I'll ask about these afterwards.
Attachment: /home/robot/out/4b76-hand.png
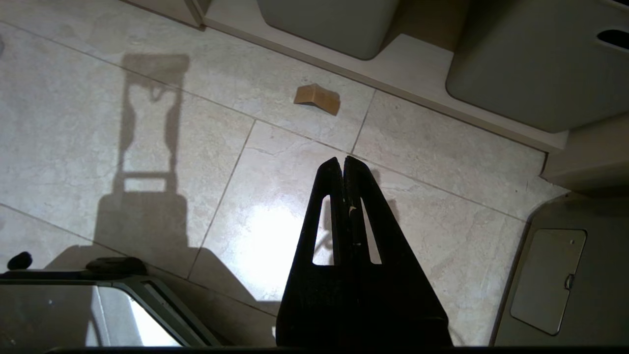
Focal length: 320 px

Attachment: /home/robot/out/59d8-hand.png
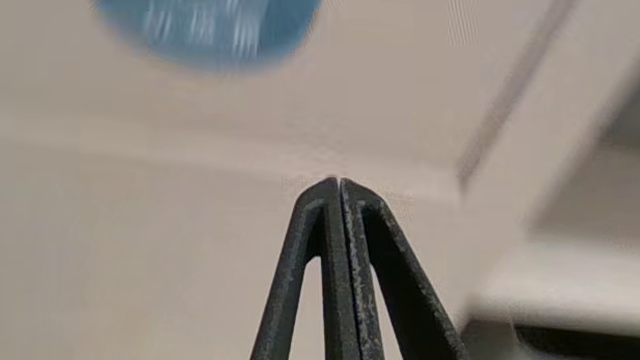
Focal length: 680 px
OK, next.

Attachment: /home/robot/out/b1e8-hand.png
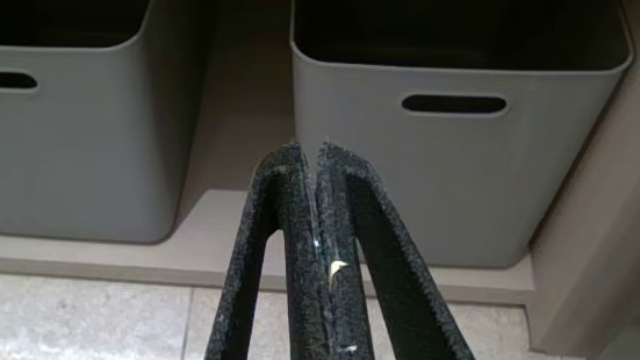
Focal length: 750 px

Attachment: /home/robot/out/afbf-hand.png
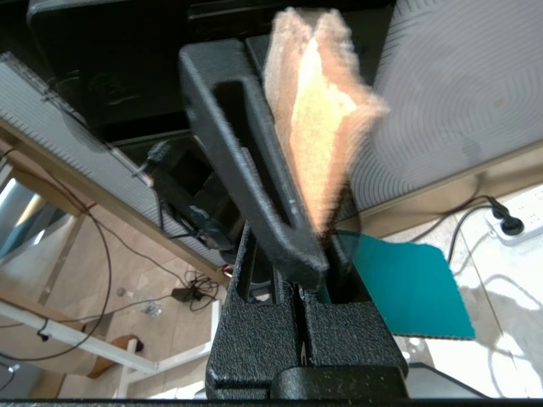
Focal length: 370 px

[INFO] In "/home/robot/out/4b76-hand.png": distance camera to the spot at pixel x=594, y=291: 0.410 meters
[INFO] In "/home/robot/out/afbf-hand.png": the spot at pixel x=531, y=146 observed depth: 0.788 meters
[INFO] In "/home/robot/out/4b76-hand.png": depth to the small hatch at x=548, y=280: 0.492 meters
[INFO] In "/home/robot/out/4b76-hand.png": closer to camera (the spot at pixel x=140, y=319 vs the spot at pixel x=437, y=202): the spot at pixel x=140, y=319
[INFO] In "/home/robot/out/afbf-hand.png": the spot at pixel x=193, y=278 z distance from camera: 1.446 meters
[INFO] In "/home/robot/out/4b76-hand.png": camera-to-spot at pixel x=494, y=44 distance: 0.412 meters
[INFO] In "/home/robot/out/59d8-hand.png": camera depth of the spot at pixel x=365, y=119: 0.347 meters
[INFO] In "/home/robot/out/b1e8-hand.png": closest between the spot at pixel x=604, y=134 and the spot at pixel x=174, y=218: the spot at pixel x=604, y=134
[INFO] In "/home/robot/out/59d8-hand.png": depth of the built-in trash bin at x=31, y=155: 0.340 meters
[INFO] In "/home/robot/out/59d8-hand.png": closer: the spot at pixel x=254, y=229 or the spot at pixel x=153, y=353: the spot at pixel x=254, y=229
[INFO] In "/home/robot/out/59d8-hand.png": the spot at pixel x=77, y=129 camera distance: 0.334 meters
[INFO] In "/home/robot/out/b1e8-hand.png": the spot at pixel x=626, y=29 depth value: 0.576 meters
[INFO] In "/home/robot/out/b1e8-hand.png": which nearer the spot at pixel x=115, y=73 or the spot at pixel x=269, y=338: the spot at pixel x=115, y=73
